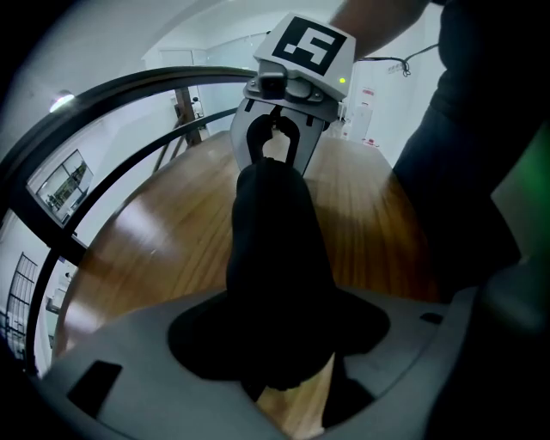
| depth separation point (351, 271) to point (216, 126) | 2667 millimetres |
| point (317, 203) z-depth | 175 millimetres |
| distance from point (278, 106) to point (351, 271) | 189 millimetres |
| estimated depth of point (278, 106) | 114 millimetres |
